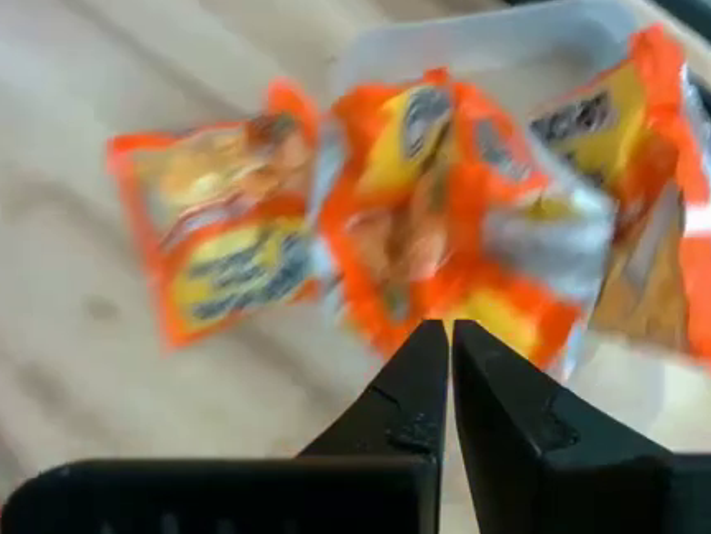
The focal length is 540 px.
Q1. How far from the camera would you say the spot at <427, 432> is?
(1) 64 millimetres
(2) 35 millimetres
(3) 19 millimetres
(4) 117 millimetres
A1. 1

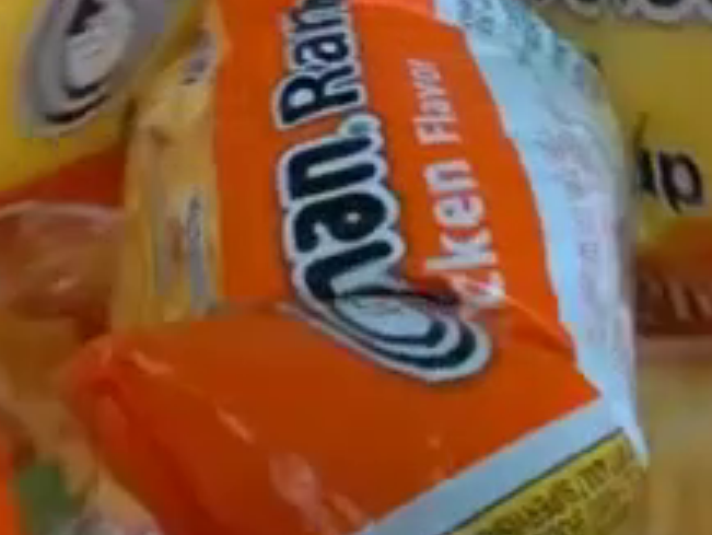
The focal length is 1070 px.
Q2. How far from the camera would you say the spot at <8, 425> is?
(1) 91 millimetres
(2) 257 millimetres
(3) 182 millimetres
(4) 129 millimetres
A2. 4

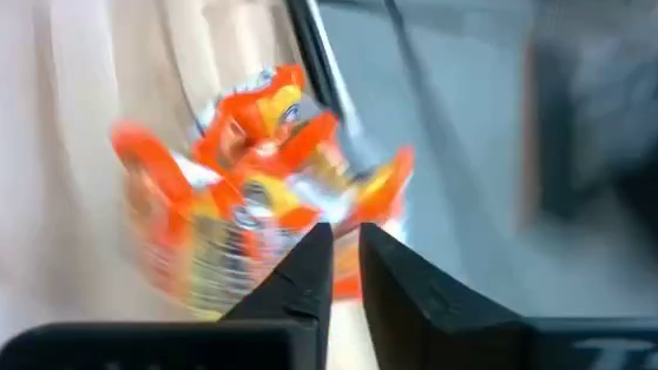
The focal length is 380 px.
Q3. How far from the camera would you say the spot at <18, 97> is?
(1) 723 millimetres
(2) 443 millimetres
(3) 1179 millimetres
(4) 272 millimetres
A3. 4

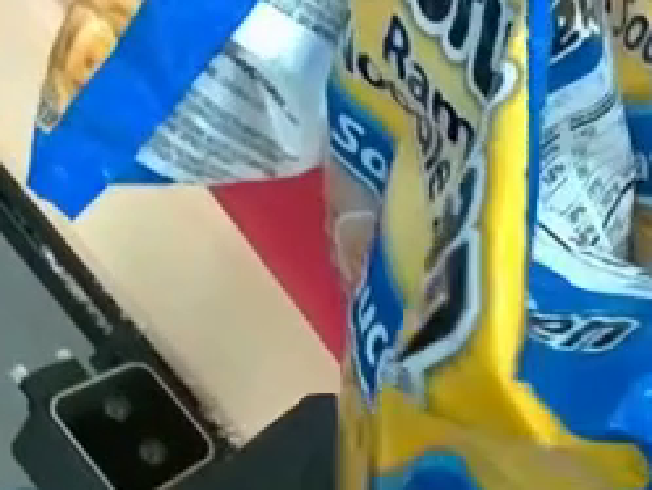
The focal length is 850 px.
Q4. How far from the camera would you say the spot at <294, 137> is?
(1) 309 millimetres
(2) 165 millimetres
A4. 2

